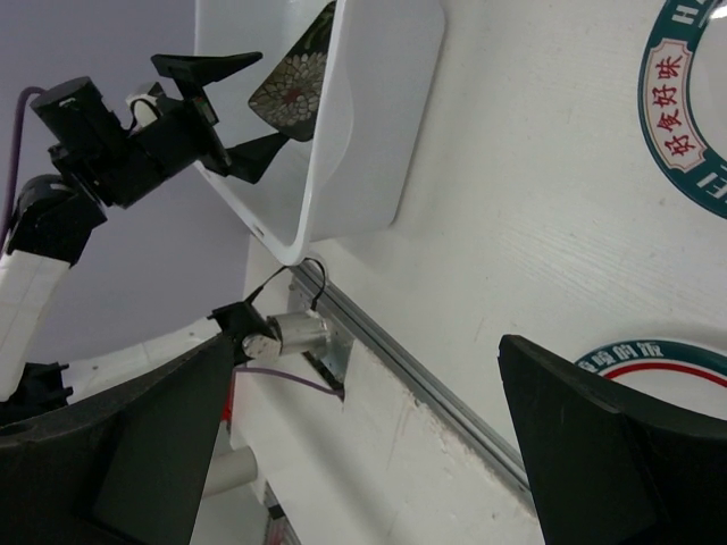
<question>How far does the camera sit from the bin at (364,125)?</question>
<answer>43.1 cm</answer>
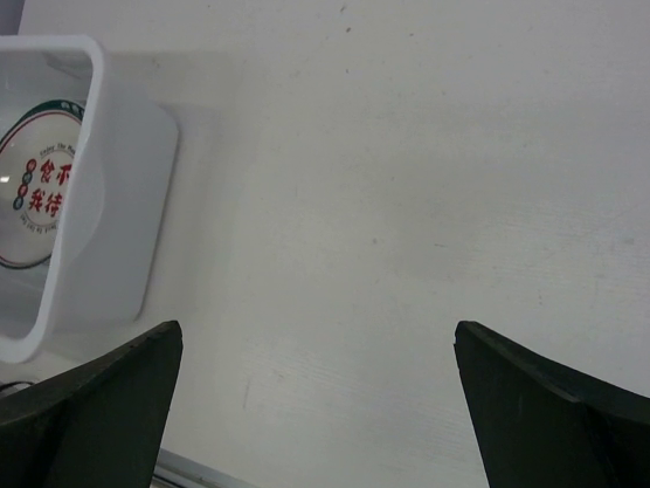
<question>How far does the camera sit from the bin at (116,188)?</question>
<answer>46.0 cm</answer>
